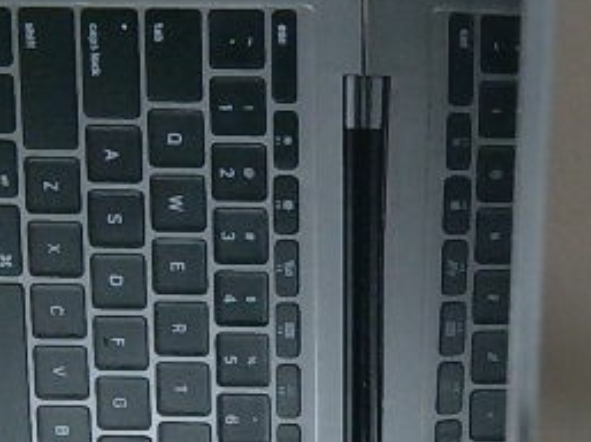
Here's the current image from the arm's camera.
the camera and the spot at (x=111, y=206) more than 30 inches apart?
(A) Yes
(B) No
B
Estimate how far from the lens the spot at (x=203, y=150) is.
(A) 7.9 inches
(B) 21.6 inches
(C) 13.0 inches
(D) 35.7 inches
C
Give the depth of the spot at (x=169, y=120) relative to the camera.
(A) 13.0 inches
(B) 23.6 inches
A
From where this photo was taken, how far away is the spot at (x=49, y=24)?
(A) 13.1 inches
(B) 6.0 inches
A
